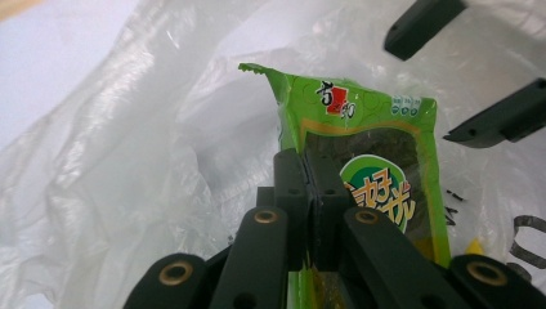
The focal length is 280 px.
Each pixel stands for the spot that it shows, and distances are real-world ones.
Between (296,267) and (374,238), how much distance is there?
1.03 inches

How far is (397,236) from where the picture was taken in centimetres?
6.3

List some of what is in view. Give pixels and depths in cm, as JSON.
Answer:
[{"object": "green packet", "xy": [379, 143], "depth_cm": 13.2}]

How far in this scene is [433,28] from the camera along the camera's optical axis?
15.1 centimetres

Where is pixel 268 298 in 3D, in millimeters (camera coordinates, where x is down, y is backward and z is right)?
(25, -48, -1)

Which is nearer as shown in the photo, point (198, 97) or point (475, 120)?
point (475, 120)

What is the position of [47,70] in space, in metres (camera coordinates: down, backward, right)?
(-0.072, -0.235, -0.192)

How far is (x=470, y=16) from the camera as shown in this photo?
0.853ft

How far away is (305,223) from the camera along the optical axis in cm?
7.8

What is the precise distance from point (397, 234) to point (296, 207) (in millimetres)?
26

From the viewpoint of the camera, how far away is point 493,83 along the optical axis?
8.98 inches

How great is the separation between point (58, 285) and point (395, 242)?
19.6cm

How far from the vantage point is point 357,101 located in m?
0.127

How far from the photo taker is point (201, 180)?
191mm

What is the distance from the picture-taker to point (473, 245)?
0.576ft

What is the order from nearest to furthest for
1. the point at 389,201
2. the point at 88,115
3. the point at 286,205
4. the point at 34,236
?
the point at 286,205, the point at 389,201, the point at 34,236, the point at 88,115

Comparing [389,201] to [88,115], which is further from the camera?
[88,115]

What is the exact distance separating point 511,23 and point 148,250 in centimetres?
35.7
